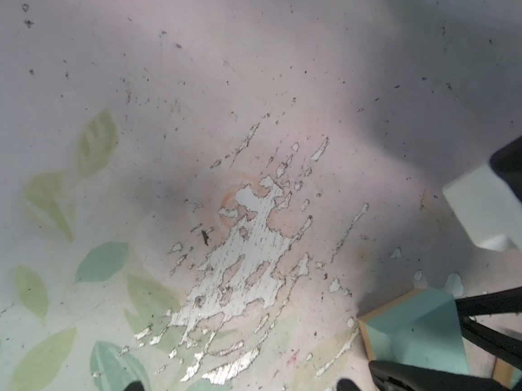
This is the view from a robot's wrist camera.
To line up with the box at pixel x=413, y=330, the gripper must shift right.
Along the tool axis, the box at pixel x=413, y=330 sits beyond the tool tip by 2.3 inches.
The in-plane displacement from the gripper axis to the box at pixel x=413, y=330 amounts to 3.7 inches right and 1.6 inches down.
